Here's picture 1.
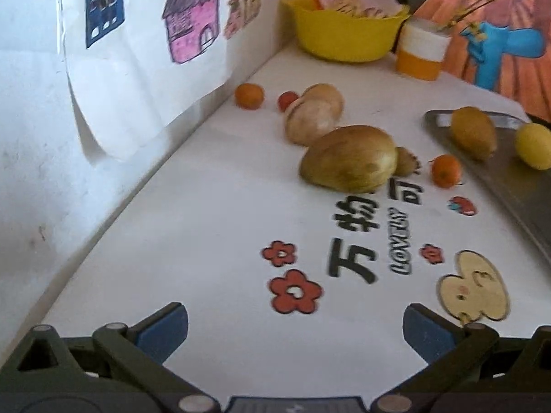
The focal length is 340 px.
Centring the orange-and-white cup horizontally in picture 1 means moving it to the left.
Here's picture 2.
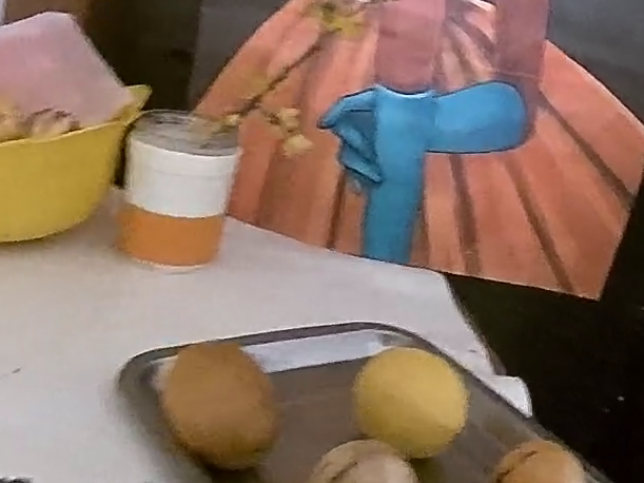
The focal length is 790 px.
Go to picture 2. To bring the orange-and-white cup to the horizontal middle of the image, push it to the right.
